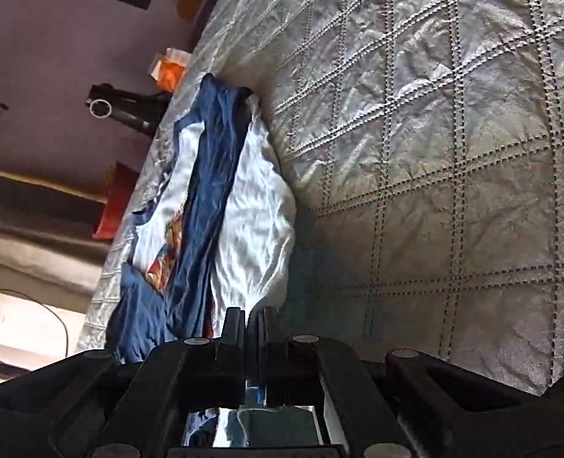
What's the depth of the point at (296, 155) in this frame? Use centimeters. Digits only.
31.7
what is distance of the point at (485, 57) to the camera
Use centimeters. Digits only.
18.4
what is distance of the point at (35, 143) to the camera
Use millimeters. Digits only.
1374
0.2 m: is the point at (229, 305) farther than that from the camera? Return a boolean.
True
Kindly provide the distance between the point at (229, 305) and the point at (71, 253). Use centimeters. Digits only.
122.1
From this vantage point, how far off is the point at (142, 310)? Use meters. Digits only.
0.522
